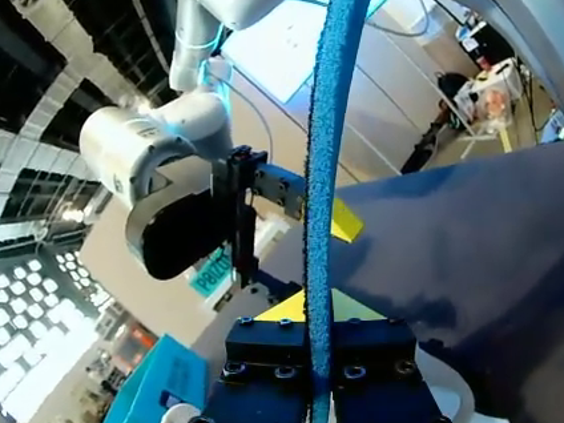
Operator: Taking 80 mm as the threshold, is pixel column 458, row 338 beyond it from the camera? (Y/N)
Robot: Y.
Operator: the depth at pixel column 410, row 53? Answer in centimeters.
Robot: I'd say 217.5 cm.
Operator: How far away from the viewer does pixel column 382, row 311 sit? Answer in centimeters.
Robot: Roughly 30.4 cm.
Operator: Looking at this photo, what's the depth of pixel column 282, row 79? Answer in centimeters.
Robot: 178.5 cm or so.
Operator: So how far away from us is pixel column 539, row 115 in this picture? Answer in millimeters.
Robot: Around 1120 mm.
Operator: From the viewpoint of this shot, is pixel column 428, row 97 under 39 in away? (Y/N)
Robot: N.
